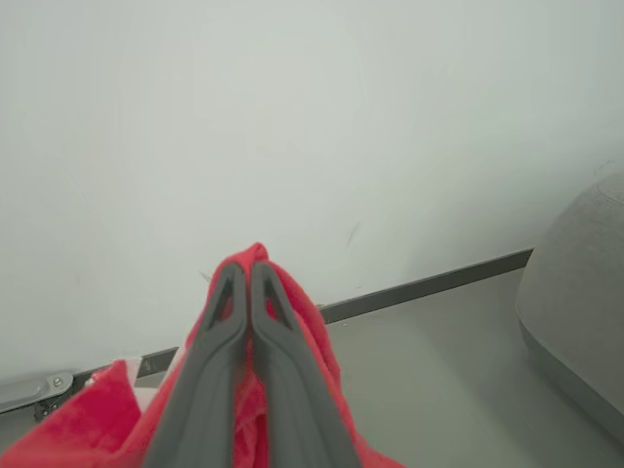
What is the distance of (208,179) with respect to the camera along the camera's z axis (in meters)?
0.547

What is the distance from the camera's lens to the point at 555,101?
70.9 cm

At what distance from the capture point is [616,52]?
69.8cm

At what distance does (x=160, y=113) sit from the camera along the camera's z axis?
0.481 meters

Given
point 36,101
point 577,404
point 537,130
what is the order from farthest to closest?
point 537,130 → point 577,404 → point 36,101

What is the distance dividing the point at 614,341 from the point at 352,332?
16.02 inches

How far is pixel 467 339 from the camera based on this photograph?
737 millimetres

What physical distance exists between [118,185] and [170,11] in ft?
0.793

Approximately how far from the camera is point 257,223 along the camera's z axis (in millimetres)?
612

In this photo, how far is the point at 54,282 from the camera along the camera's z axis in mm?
524

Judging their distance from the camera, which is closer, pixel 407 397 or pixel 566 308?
pixel 566 308

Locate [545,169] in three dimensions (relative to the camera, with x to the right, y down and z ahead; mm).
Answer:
(455, -127, 786)

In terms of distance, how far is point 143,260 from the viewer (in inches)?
22.27

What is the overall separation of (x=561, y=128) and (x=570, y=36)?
0.163 m

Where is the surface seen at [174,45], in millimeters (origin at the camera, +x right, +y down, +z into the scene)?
(-176, -243, 453)

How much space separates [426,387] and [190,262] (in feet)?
1.502

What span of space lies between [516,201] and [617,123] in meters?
0.240

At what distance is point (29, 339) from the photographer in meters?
0.547

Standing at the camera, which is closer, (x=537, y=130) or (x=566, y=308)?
(x=566, y=308)

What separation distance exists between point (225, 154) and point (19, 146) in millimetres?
280

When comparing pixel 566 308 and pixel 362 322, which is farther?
pixel 362 322

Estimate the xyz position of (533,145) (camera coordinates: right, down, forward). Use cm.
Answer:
(41.0, -16.4, 74.5)

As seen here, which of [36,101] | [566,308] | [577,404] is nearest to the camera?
[36,101]
